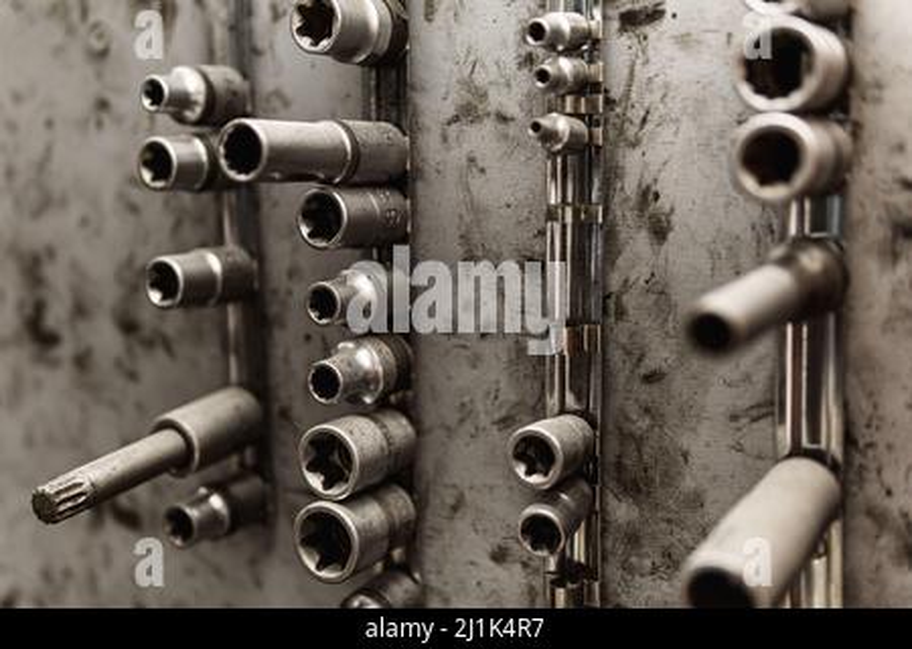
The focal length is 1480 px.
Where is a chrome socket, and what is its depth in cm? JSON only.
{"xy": [313, 153], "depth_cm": 49.3}
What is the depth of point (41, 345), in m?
0.625
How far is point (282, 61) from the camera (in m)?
0.558
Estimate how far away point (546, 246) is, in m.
0.521
